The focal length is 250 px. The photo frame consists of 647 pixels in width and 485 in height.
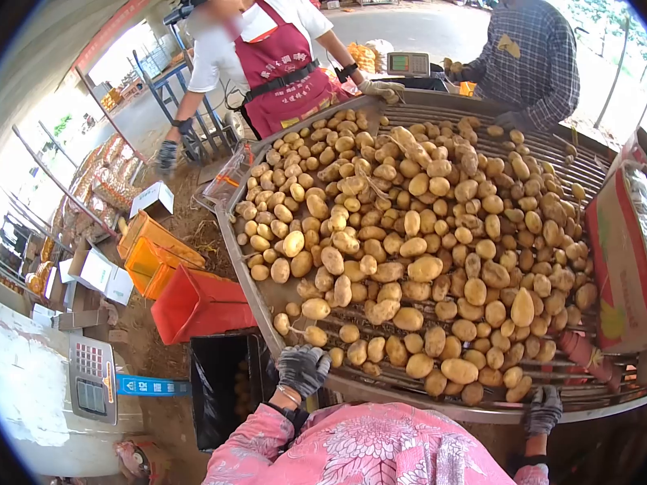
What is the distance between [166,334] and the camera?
2.708 feet

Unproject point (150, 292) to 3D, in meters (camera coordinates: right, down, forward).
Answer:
(-0.778, 0.218, 0.898)

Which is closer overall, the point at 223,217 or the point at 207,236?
the point at 223,217

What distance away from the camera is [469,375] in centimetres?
34.6

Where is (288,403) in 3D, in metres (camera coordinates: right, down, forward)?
(-0.067, 0.294, 0.381)

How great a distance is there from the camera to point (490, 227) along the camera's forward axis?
45.7 centimetres

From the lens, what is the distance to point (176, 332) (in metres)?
0.839

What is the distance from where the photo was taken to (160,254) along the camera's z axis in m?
0.977

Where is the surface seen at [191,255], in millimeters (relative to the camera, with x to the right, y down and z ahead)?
(-919, 90, 1543)

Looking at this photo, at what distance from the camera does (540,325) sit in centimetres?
36.0

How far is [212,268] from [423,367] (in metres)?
1.544

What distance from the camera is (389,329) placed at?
50.8 centimetres

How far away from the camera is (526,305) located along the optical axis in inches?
14.01

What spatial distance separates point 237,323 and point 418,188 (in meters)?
0.893

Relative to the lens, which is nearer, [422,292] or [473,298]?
[473,298]

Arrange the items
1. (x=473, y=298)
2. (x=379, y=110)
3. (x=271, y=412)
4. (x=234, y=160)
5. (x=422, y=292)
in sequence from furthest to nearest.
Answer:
(x=234, y=160) > (x=379, y=110) > (x=422, y=292) > (x=473, y=298) > (x=271, y=412)

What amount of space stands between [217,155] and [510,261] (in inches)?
99.44

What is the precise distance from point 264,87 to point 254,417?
93.0 cm

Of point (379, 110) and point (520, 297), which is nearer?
point (520, 297)

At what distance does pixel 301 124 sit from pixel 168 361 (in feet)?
5.628

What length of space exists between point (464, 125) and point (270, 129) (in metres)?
0.686

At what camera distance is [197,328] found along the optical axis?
855mm

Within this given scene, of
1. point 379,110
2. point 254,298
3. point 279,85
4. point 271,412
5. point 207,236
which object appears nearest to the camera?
point 271,412
